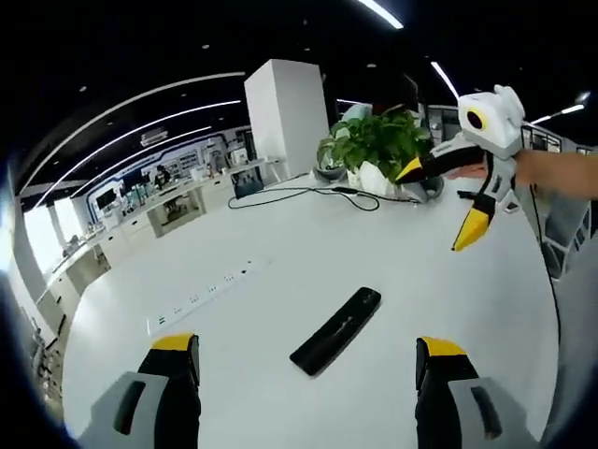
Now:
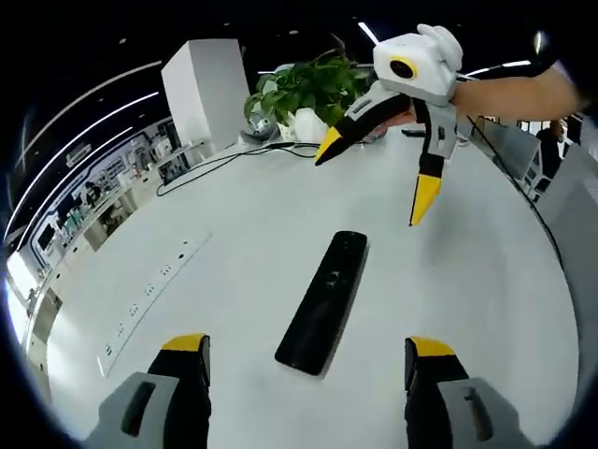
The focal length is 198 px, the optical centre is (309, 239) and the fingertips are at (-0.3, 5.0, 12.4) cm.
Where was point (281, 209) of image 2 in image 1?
[331, 254]
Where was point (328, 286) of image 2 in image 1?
[340, 324]
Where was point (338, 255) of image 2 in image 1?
[355, 305]
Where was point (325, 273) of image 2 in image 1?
[342, 314]
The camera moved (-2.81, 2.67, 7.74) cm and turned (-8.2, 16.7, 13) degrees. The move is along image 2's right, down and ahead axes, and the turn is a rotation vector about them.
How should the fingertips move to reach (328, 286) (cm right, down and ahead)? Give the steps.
Match in image 1: (340, 324)
Lens distortion: too large to triangulate
Depth by eye ≈ 17.7 cm
Right of the camera = (x - centre x) * depth / focal length = (328 - 309) * 17.7 / 198 = 1.7 cm
Down from the camera = (y - centre y) * depth / focal length = (286 - 239) * 17.7 / 198 = 4.2 cm
From the fingertips = (right, down, depth) - fingertips = (1.7, 4.2, 17.7) - (-0.3, 5.0, 12.4) = (2.0, -0.8, 5.3) cm
Would the fingertips close on that exact spot? no
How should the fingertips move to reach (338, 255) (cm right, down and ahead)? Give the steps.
Match in image 1: (355, 305)
Lens distortion: too large to triangulate
Depth by eye ≈ 20.3 cm
Right of the camera = (x - centre x) * depth / focal length = (338 - 309) * 20.3 / 198 = 3.0 cm
Down from the camera = (y - centre y) * depth / focal length = (255 - 239) * 20.3 / 198 = 1.6 cm
From the fingertips = (right, down, depth) - fingertips = (3.0, 1.6, 20.3) - (-0.3, 5.0, 12.4) = (3.3, -3.4, 7.9) cm
Would the fingertips close on that exact spot? no
